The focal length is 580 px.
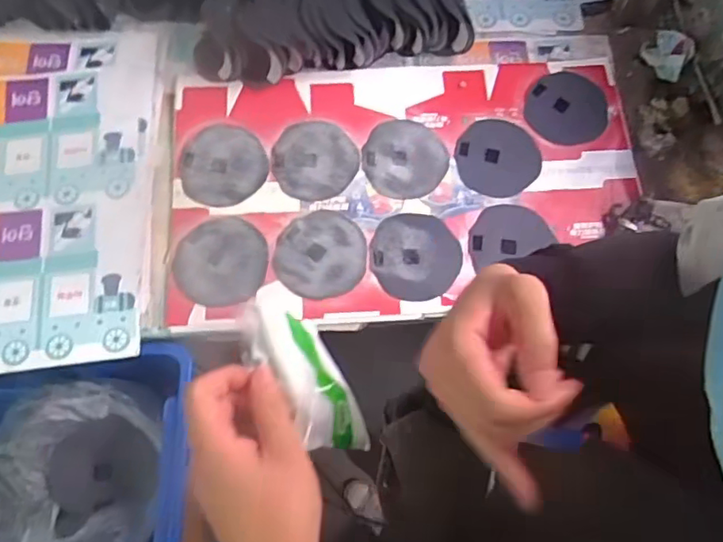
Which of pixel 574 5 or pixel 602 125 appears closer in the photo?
pixel 602 125

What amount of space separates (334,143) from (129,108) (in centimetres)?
37.0

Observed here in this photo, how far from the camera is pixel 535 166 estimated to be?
1.042 meters

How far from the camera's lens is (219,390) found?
14.99 inches

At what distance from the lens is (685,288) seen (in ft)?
1.474

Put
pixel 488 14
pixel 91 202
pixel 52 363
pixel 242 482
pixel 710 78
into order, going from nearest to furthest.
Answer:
1. pixel 242 482
2. pixel 52 363
3. pixel 91 202
4. pixel 710 78
5. pixel 488 14

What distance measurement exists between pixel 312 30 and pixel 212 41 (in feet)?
0.607

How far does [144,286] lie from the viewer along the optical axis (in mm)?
920

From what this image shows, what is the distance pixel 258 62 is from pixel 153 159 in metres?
0.257

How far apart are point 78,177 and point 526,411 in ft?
3.008

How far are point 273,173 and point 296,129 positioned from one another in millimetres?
106

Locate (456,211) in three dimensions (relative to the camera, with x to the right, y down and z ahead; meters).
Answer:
(0.162, -0.101, 0.988)

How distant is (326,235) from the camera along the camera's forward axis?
0.953 meters

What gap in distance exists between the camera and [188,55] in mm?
1075

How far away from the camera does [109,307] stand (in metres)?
0.902

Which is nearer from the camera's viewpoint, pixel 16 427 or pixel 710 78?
pixel 16 427

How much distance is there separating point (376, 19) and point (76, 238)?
65.8cm

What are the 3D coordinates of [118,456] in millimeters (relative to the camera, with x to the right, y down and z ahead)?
(-402, 306, 953)

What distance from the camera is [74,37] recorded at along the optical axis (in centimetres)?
110.1

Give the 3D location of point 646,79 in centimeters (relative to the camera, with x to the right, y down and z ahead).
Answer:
(55.4, -37.2, 112.0)

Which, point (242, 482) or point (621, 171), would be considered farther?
point (621, 171)

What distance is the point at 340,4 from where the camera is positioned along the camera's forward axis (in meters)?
1.033

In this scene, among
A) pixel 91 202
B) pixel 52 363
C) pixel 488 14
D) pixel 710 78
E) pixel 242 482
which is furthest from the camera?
pixel 488 14
